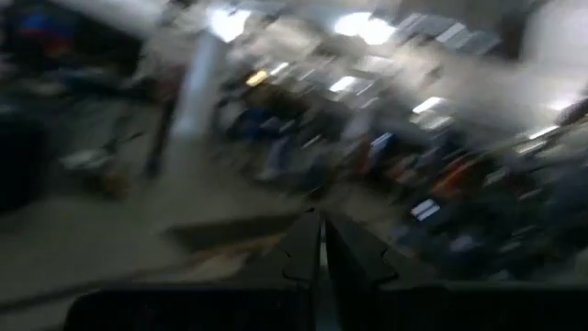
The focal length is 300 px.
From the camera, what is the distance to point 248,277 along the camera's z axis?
0.06 metres

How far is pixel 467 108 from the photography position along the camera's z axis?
3977 millimetres

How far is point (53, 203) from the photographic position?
236.9 centimetres

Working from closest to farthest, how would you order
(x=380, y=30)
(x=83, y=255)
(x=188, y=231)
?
(x=83, y=255), (x=188, y=231), (x=380, y=30)

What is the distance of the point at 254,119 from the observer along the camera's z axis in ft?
15.72

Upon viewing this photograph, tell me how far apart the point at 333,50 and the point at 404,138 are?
5.518 feet

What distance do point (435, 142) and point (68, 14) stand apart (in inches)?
176.34

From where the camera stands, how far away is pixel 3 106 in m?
2.38

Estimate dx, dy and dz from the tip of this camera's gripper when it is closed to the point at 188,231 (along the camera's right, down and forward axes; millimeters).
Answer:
(-953, 531, 2483)

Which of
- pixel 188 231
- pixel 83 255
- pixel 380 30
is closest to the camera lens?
pixel 83 255

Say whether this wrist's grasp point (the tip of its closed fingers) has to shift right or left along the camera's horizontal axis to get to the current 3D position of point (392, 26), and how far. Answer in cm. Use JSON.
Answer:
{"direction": "right", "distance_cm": 114.1}

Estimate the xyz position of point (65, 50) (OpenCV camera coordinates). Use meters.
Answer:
(-2.237, -1.144, 2.848)

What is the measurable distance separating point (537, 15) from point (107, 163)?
14.668 feet

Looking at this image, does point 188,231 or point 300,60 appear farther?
point 300,60

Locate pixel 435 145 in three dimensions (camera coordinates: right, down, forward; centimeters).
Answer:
(194.2, -31.6, 416.1)

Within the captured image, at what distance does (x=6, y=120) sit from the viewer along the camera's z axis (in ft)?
6.91

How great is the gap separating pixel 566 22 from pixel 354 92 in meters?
2.42

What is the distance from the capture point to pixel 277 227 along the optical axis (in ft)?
10.69

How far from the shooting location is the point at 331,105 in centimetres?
457.0

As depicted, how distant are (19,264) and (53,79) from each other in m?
1.96

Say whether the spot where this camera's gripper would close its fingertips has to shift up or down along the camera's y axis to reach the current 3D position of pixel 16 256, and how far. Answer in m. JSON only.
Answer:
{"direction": "down", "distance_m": 0.496}

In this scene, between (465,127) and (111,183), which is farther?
(465,127)

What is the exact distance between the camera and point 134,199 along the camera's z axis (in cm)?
288.8

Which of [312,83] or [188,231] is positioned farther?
[312,83]

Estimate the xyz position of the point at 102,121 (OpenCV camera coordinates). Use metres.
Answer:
(-2.224, -0.531, 3.376)

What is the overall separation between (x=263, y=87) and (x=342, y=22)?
1.59m

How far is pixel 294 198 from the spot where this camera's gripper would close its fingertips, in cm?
446.5
